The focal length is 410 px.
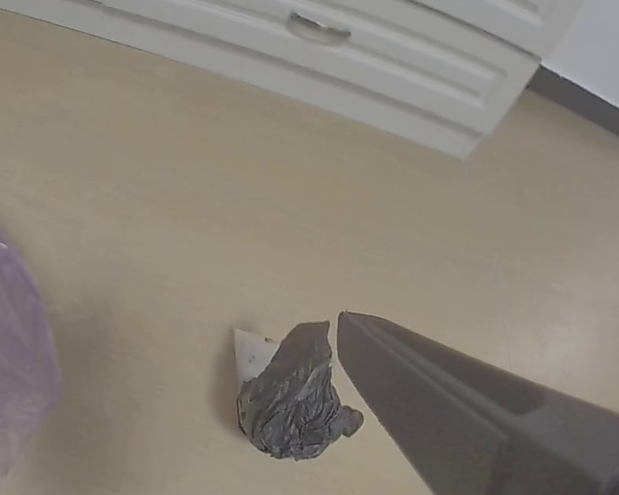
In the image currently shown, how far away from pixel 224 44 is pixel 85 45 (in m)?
0.279

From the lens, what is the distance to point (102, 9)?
60.6 centimetres

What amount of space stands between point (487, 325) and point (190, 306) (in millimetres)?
450

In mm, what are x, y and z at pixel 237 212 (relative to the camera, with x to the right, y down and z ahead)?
(-98, -48, 574)

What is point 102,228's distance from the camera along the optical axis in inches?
18.39

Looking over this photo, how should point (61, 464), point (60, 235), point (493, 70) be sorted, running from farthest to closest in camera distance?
point (493, 70)
point (60, 235)
point (61, 464)

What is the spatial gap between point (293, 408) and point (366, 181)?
0.471m

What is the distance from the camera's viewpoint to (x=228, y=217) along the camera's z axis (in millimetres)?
563

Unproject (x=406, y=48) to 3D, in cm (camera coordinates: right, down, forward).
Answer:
(18.5, -32.2, 67.1)

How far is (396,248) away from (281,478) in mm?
367

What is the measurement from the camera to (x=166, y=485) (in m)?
0.370

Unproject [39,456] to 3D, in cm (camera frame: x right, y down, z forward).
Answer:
(-22.6, 21.5, 32.4)

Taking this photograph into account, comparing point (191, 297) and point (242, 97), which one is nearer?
point (191, 297)

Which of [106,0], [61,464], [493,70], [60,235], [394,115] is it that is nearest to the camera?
[61,464]

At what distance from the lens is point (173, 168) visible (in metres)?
0.564

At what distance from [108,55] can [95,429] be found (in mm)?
635

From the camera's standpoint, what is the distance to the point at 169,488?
1.212 ft

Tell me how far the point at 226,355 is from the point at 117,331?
0.123 metres

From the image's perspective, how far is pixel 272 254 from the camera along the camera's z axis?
0.562m

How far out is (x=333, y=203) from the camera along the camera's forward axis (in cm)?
66.2

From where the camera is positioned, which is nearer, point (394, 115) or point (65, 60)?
point (65, 60)

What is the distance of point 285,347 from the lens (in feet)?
1.166

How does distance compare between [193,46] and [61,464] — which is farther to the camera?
[193,46]
